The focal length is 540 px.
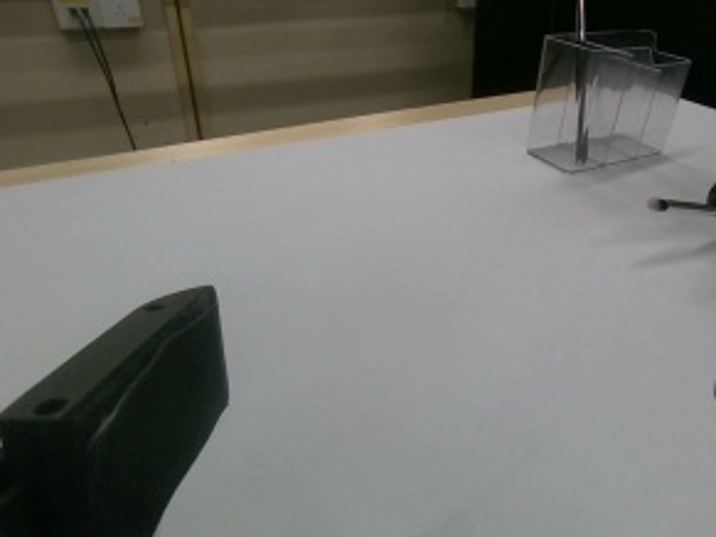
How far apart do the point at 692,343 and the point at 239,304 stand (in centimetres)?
23.9

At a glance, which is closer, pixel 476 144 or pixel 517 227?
pixel 517 227

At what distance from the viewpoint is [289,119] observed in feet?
5.429

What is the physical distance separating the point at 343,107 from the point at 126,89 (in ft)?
2.025

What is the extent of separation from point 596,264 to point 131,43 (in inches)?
53.55

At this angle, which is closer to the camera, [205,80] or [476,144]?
[476,144]

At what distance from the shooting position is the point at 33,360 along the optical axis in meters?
0.258

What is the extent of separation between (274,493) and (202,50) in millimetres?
1462

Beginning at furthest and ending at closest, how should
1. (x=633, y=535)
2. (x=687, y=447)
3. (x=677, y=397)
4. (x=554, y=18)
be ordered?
(x=554, y=18), (x=677, y=397), (x=687, y=447), (x=633, y=535)

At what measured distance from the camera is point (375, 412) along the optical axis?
0.228 meters

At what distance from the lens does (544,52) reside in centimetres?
42.0

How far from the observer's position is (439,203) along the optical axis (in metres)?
0.390

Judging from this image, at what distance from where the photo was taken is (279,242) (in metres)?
0.344

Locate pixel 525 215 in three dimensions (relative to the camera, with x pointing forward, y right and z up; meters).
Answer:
(0.374, 0.121, 0.038)

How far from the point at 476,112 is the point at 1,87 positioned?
1.141m

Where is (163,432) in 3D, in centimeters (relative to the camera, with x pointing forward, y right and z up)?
(7.3, -2.5, -2.2)

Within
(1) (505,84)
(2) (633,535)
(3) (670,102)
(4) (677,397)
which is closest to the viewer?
(2) (633,535)

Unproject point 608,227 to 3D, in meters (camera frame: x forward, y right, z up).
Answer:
(0.360, 0.178, 0.029)

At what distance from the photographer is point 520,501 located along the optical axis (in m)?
0.191

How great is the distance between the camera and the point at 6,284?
1.015 ft

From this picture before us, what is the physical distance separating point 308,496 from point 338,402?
1.80 inches

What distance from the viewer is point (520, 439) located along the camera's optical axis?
0.214m

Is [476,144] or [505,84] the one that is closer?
[476,144]
